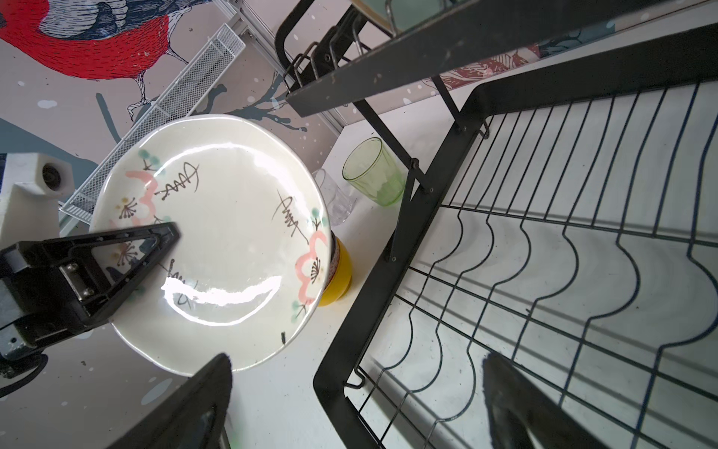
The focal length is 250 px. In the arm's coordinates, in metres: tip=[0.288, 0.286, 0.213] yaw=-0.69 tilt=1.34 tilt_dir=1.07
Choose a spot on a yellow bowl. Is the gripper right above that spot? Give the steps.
Yellow bowl: at (339, 272)
Where the gripper would land: (508, 432)
Gap right in the image ≈ -0.146 m
Gap up in the image ≈ 0.182 m
Image right, in the arm's axes = (cos(yaw), sin(yaw)) = (cos(-0.69), sin(-0.69)) = (0.771, -0.637)
Image up, in the arm's axes = (-sin(yaw), cos(yaw)) = (0.637, 0.771)
Move = gap right × image right + gap up × image up = -0.146 × (0.771, -0.637) + 0.182 × (0.637, 0.771) = (0.003, 0.233) m
Goal = tip + move = (0.288, 0.286) + (0.003, 0.233) = (0.291, 0.519) m
Length of the move = √(0.003² + 0.233²) = 0.233 m
Lined up (within 0.02 m)? 0.233 ≥ 0.02, so no
